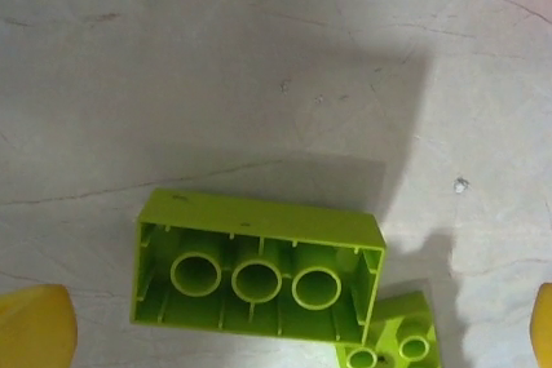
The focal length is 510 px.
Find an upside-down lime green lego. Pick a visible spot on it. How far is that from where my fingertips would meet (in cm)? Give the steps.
Where the fingertips would meet: at (302, 312), depth ≈ 9.3 cm
Upside-down lime green lego: at (260, 267), depth ≈ 13.9 cm
Forward = object depth - fingertip depth = 13.9 - 9.3 = 4.6 cm
Right of the fingertips ≈ -1.1 cm
Down from the fingertips ≈ 0.5 cm
Total distance = sqrt(forward^2 + right^2 + down^2) = sqrt(4.6^2 + (-1.1)^2 + 0.5^2) = 4.8 cm
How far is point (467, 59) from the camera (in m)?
0.140
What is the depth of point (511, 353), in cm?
17.0
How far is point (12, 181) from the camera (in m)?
0.144
